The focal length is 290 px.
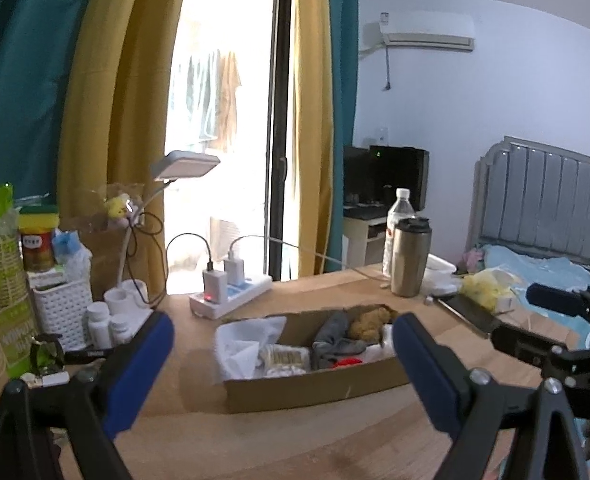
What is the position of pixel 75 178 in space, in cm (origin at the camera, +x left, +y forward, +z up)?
(44.6, 45.9, 12.6)

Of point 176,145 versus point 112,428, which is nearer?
point 112,428

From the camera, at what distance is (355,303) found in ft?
1.948

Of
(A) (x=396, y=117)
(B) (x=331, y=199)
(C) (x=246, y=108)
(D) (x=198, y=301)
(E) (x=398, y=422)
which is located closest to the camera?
(E) (x=398, y=422)

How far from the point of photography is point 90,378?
6.8 cm

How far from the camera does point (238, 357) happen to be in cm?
30.0

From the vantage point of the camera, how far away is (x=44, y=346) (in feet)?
0.904

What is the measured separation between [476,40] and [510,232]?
1.588m

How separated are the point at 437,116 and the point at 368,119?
587 millimetres

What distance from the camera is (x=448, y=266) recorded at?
0.705 m

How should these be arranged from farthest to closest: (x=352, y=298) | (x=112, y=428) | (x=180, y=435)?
1. (x=352, y=298)
2. (x=180, y=435)
3. (x=112, y=428)

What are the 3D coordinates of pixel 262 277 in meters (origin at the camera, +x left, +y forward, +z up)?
(0.071, 0.644, -0.083)

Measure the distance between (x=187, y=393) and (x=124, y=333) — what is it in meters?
0.131

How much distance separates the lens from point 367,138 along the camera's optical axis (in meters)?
2.240

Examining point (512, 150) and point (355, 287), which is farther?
point (512, 150)

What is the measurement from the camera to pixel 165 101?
0.552 meters

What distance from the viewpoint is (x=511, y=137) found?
5.526 feet

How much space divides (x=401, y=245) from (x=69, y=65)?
84.3 cm

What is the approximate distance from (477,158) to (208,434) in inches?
94.31

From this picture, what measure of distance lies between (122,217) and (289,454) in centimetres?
46.1

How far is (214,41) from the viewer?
1.521 m

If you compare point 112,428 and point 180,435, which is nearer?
point 112,428

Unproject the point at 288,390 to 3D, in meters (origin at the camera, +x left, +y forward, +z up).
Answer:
(0.006, 0.291, -0.166)
